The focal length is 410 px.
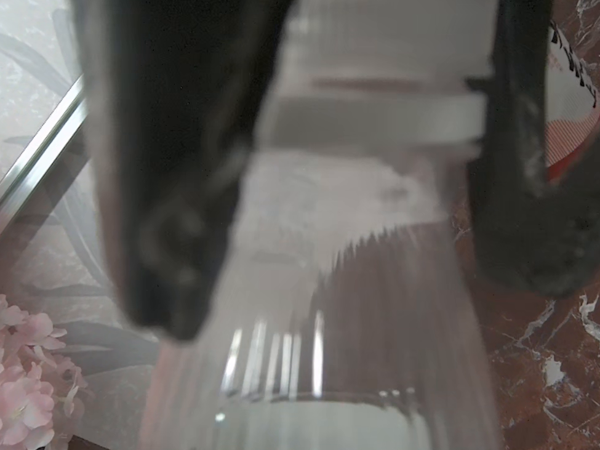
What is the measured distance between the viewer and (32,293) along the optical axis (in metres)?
0.51

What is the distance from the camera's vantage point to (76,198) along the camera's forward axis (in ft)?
1.73

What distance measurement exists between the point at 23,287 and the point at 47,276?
0.03 m

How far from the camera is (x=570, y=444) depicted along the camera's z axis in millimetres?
260

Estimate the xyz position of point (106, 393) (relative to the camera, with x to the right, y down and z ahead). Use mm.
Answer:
(-254, 209, 551)

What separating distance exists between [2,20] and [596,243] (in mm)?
612

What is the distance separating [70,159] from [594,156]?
567mm

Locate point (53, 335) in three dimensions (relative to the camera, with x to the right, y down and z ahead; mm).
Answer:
(-233, 99, 400)

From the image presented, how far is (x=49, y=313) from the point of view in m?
0.52

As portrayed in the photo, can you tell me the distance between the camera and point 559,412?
0.28 m

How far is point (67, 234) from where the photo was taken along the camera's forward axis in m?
0.53

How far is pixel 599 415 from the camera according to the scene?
25.6cm

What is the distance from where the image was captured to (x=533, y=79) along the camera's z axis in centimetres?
7.1

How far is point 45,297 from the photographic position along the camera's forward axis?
0.52 m

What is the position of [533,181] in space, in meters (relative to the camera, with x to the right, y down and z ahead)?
(0.039, -0.007, 0.068)

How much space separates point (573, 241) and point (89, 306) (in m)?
0.58
